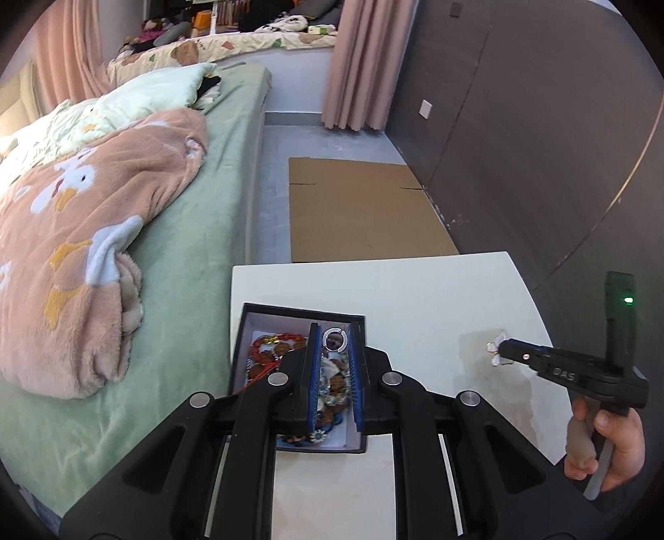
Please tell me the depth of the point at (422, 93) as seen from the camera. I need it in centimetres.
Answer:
109.8 cm
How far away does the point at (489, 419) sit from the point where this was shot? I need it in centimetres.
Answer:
4.9 cm
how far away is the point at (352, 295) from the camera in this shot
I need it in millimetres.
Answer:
297 mm
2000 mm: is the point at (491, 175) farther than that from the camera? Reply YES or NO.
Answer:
NO
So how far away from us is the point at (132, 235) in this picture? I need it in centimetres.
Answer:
25.6 cm
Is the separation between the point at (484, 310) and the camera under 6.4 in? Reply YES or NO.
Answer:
NO
